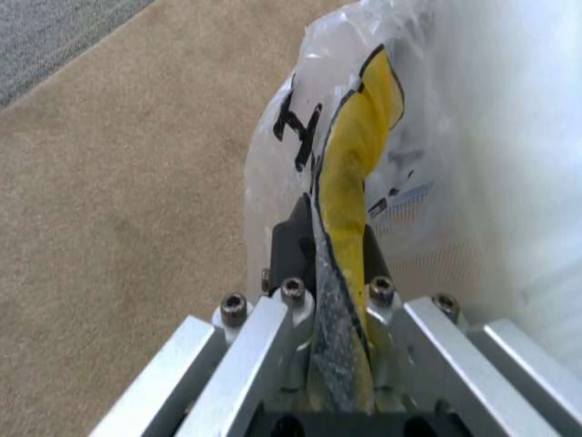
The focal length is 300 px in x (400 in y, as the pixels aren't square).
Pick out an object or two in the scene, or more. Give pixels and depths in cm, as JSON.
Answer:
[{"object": "bag", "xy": [436, 133], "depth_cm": 15.2}]

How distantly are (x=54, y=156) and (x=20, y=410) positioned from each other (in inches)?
9.93

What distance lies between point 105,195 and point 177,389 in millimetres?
421

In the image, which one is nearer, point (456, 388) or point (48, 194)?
point (456, 388)

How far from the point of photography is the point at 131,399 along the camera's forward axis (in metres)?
0.065

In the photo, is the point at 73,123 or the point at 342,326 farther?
the point at 73,123

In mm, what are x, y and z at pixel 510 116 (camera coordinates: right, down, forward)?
(120, -43, 159)

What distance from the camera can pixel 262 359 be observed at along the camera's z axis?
0.236 feet

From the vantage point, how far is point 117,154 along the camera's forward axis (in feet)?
1.451

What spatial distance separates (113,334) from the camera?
1.145 feet

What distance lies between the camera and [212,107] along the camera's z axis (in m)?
0.529

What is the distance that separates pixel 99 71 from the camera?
49.3 centimetres

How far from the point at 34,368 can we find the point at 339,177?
15.43 inches

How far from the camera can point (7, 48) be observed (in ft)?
1.540

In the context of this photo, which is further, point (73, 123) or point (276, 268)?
point (73, 123)

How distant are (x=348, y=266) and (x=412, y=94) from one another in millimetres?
71

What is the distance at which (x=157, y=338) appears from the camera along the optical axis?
0.361 metres

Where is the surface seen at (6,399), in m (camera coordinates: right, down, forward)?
(-0.297, 0.140, 0.301)
